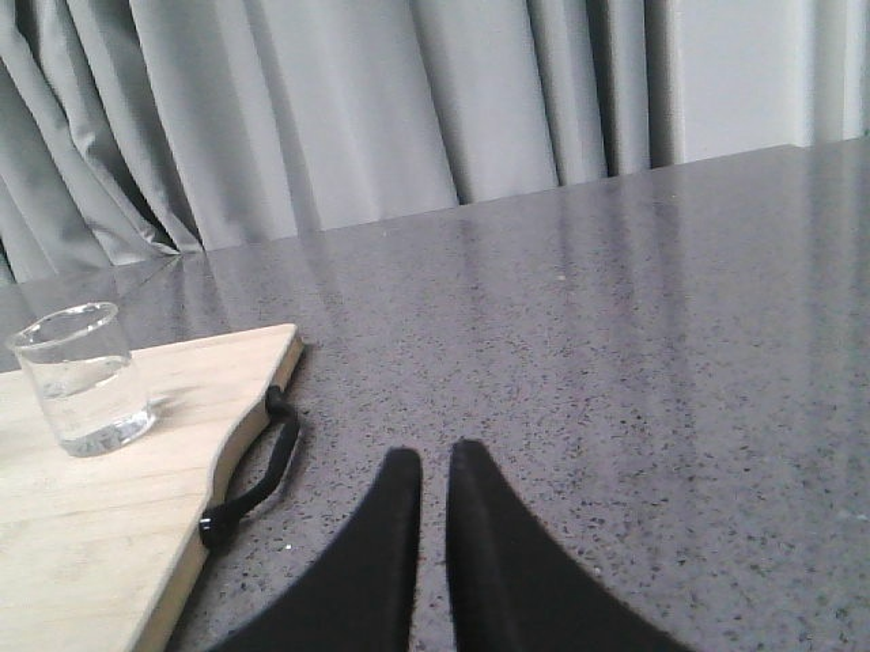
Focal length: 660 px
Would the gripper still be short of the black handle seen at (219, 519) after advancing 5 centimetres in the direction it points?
yes
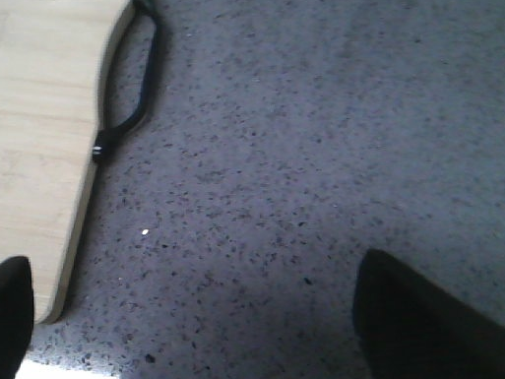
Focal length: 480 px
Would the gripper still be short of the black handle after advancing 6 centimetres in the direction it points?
yes
